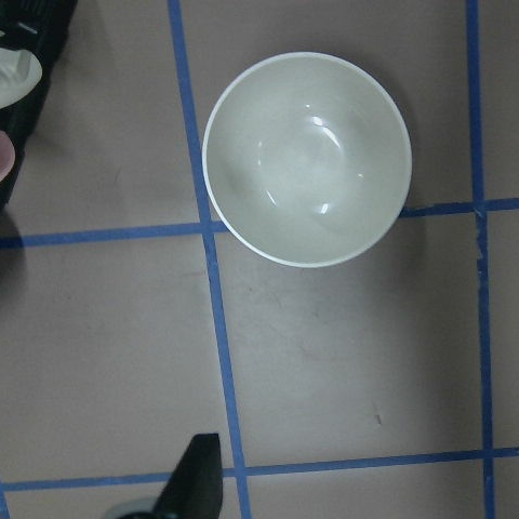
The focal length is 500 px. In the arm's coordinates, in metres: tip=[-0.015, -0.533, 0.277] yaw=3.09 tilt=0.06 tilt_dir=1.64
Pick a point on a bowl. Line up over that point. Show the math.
Bowl: at (306, 150)
Where the gripper would land: (346, 268)
Offset right in the picture ≈ -0.032 m
Offset up in the picture ≈ 0.103 m
Picture right, in the arm's axes = (cos(yaw), sin(yaw)) = (cos(3.09), sin(3.09)) = (-0.999, 0.052)
Picture up, in the arm's axes = (-sin(yaw), cos(yaw)) = (-0.052, -0.999)
Move = offset right × picture right + offset up × picture up = -0.032 × (-0.999, 0.052) + 0.103 × (-0.052, -0.999) = (0.027, -0.105) m
New position = tip + move = (-0.015, -0.533) + (0.027, -0.105) = (0.012, -0.638) m
Distance to move = √(0.027² + (-0.105)²) = 0.108 m
Lined up before the move (within 0.02 m)? 0.108 ≥ 0.02, so no
